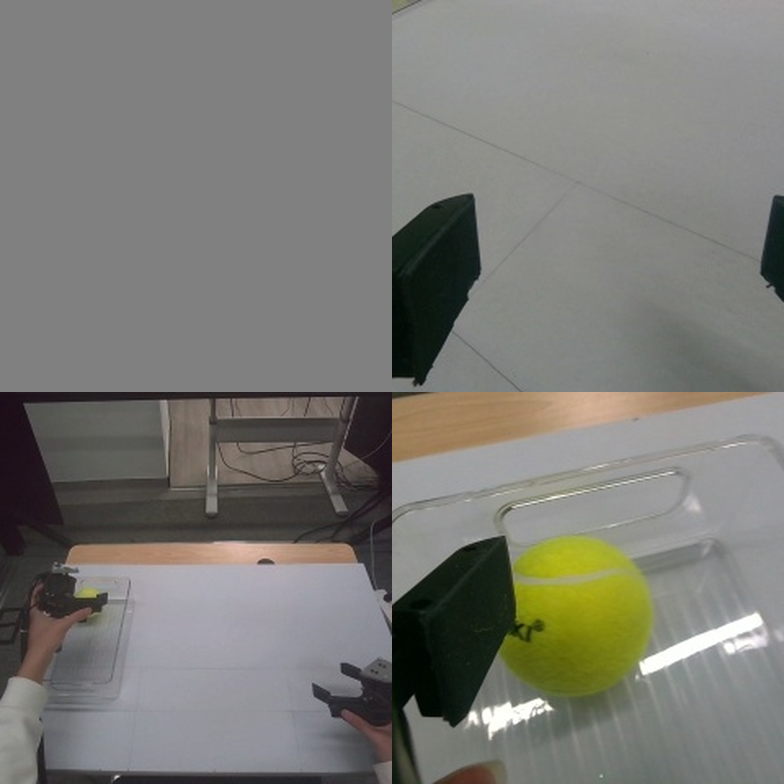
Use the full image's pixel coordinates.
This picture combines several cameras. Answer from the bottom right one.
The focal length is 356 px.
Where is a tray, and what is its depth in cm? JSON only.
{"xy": [743, 719], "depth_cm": 16.9}
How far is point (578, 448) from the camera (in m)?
0.246
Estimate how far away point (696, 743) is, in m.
0.163
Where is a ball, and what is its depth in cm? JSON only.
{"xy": [582, 614], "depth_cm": 12.8}
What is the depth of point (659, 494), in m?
0.231
